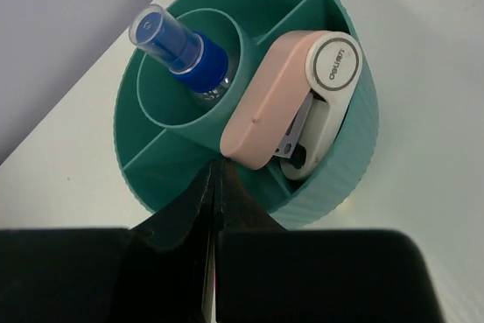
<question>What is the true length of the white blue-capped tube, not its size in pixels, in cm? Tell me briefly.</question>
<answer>It's about 4.7 cm long.</answer>
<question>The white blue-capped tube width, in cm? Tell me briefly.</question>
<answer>The white blue-capped tube: about 1.9 cm.</answer>
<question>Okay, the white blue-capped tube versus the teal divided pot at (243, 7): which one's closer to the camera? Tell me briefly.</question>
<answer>The white blue-capped tube is the nearer one.</answer>
